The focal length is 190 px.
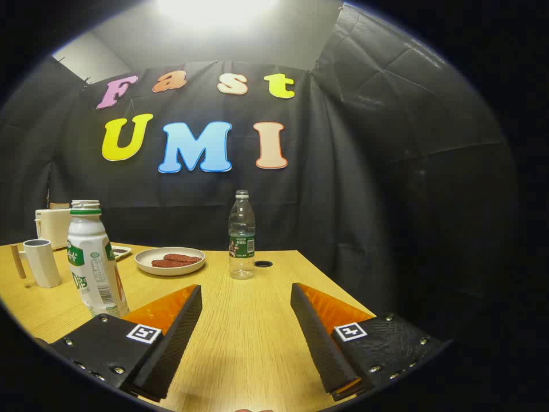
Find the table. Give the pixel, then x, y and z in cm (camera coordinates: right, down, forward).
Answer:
(243,332), at (-3.4, 19.7, 19.7)

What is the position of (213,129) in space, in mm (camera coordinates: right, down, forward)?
(-309, -475, 883)

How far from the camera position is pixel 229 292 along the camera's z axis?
13.01 inches

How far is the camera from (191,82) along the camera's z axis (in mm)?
862

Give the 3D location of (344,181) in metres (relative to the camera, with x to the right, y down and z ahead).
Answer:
(0.331, -0.134, 0.834)

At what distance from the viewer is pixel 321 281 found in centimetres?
38.5

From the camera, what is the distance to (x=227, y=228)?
883 mm

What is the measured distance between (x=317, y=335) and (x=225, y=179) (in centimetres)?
88.4

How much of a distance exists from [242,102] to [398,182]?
3.051 ft

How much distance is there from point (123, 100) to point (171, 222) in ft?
3.48

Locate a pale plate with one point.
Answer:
(170, 260)

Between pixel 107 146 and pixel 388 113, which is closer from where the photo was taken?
pixel 388 113

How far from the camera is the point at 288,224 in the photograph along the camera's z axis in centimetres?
95.7

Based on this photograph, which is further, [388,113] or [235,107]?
[235,107]

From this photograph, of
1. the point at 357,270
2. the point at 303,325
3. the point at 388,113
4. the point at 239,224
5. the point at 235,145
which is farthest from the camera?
the point at 235,145

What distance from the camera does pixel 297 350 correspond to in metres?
0.16

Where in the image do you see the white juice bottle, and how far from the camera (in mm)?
(94, 260), 109 mm

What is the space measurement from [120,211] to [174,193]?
344 mm

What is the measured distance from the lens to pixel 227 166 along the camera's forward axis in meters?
0.89

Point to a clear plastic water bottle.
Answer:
(242, 236)

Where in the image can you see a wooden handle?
(19,262)

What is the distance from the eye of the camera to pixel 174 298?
10.3cm
